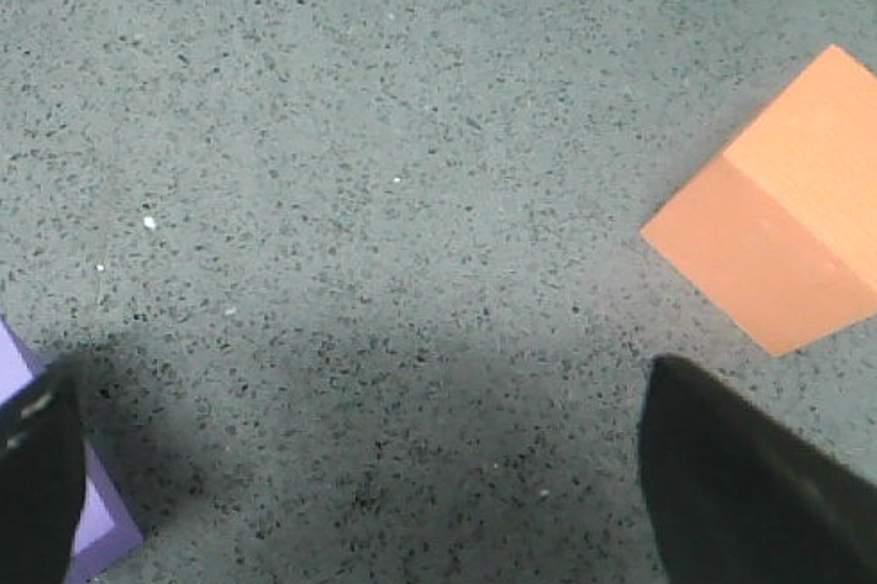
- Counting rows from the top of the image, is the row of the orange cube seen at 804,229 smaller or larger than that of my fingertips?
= Smaller.
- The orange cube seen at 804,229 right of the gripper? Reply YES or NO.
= YES.
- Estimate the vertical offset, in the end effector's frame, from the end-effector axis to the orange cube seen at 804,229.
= 2.6 cm down.
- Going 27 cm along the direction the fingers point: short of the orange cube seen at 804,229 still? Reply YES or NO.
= NO.
